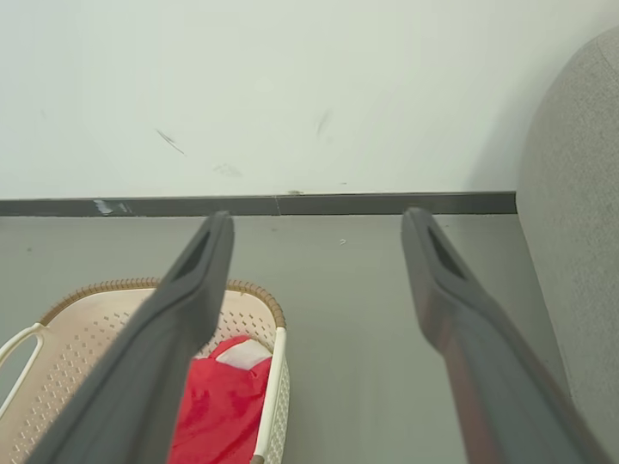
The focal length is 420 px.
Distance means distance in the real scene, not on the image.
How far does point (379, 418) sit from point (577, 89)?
0.390 metres

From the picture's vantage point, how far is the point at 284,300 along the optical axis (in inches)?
24.49

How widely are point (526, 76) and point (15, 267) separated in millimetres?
864

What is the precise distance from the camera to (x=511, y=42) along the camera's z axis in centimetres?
47.2

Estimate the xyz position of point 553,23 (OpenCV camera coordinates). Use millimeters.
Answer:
(262, -224, 450)

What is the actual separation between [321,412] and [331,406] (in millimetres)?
14

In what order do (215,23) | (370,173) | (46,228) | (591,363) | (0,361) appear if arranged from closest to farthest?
(591,363), (0,361), (215,23), (370,173), (46,228)

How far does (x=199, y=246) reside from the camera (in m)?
0.096

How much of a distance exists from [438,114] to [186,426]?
1.575 feet

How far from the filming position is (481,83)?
20.28 inches

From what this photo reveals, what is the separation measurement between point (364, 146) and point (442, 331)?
54.9 centimetres

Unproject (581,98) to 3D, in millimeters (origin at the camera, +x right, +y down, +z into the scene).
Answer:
(234, -115, 364)

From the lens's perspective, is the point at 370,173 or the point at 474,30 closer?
the point at 474,30

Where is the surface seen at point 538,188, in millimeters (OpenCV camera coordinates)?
(233, -44, 438)

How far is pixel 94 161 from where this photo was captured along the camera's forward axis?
2.336ft

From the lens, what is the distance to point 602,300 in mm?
313

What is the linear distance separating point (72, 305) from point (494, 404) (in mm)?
516

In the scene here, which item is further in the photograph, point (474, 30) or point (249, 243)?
point (249, 243)

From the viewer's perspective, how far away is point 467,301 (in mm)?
79

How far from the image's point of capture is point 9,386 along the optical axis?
57.9 cm

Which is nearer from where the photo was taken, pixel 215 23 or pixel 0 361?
pixel 0 361

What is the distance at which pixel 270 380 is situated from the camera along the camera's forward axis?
0.358 metres

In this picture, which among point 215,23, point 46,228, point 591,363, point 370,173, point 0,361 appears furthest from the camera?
point 46,228
